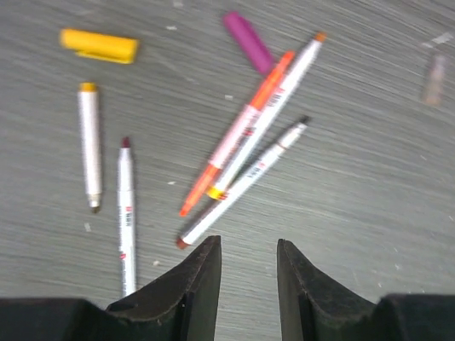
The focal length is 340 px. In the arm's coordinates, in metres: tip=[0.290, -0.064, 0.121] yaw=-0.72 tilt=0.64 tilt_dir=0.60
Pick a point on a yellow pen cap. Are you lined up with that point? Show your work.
Yellow pen cap: pixel (97, 46)
Spot straight below the gripper: (223, 193)
Gap right in the picture ≈ -0.076 m
Gap up in the picture ≈ 0.094 m
Picture right, in the arm's axes = (cos(yaw), sin(yaw)) = (cos(-0.72), sin(-0.72)) = (0.752, -0.659)
Picture up, in the arm's axes = (-sin(yaw), cos(yaw)) = (0.659, 0.752)
Move = gap right · picture right + gap up · picture up = -0.076 · (0.752, -0.659) + 0.094 · (0.659, 0.752) = (0.005, 0.121) m
New position = tip + move = (0.290, -0.064) + (0.005, 0.121) = (0.295, 0.057) m
Length of the move = √(0.005² + 0.121²) = 0.121 m
Lined up (within 0.02 m)? 0.121 ≥ 0.02, so no
